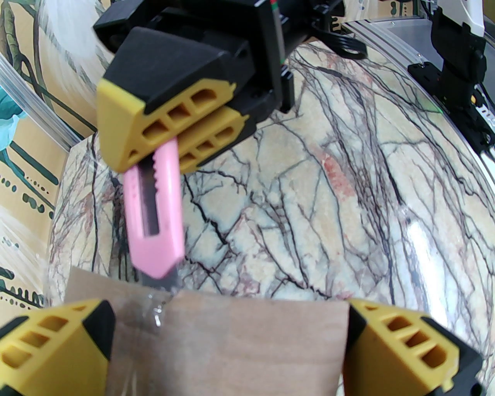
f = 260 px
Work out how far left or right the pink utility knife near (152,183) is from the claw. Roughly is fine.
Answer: Maybe 1 in to the left.
